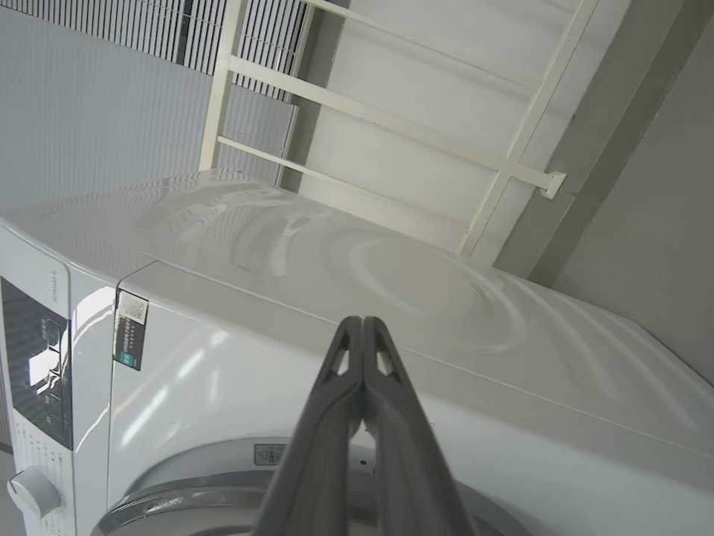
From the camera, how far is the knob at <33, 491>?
34.6 centimeters
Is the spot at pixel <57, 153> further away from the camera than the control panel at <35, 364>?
yes
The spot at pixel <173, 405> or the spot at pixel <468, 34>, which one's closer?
the spot at pixel <173, 405>
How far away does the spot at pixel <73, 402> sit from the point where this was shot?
29.8 centimeters
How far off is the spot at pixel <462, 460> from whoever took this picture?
25.3 centimeters
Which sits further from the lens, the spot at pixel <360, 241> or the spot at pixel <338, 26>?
the spot at pixel <338, 26>
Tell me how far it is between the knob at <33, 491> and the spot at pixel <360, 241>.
44.2 centimeters
